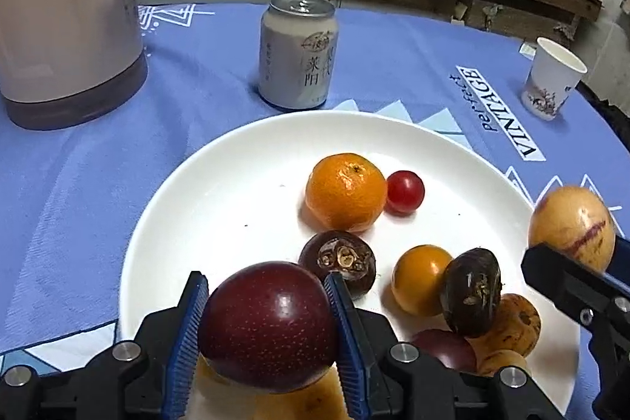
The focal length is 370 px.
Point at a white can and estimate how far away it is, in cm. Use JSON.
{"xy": [300, 30], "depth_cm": 26.5}
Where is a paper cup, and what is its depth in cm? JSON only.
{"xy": [556, 68], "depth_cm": 30.9}
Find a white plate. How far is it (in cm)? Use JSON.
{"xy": [226, 213], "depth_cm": 22.2}
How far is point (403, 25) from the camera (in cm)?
47.8
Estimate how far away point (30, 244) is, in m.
0.21
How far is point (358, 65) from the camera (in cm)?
38.4
